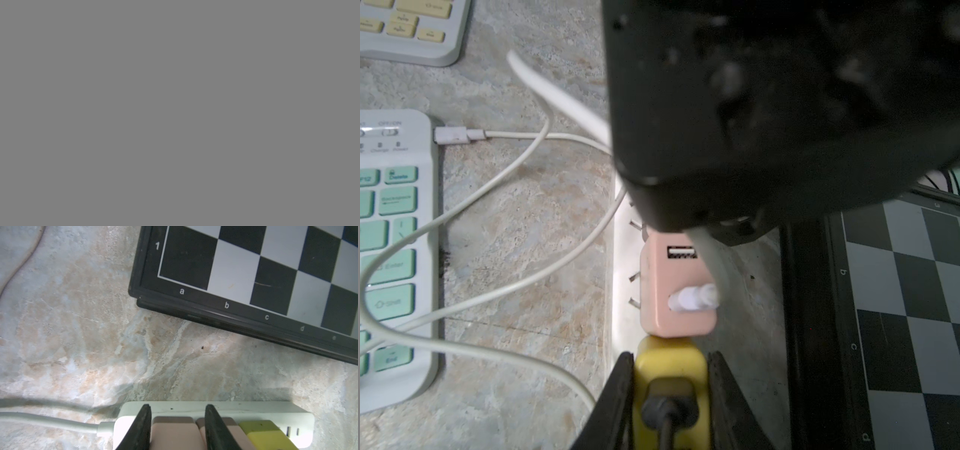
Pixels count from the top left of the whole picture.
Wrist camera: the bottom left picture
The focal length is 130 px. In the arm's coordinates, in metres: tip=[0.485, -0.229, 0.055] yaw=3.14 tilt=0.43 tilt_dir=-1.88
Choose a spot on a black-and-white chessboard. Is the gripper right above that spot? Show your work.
Black-and-white chessboard: at (252, 264)
Spot straight below the gripper: (171, 385)
Gap right in the image ≈ 0.062 m
Gap up in the image ≈ 0.106 m
Image right, in the arm's axes = (cos(yaw), sin(yaw)) = (cos(3.14), sin(3.14)) = (-1.000, 0.002)
Image up, in the arm's axes = (-sin(yaw), cos(yaw)) = (-0.002, -1.000)
Move = gap right × image right + gap up × image up = 0.062 × (-1.000, 0.002) + 0.106 × (-0.002, -1.000) = (-0.062, -0.106) m
Goal = tip + move = (0.485, -0.229) + (-0.062, -0.106) = (0.423, -0.335) m
Distance to move = √((-0.062)² + (-0.106)²) = 0.123 m
Lined up (within 0.02 m)? 0.123 ≥ 0.02, so no
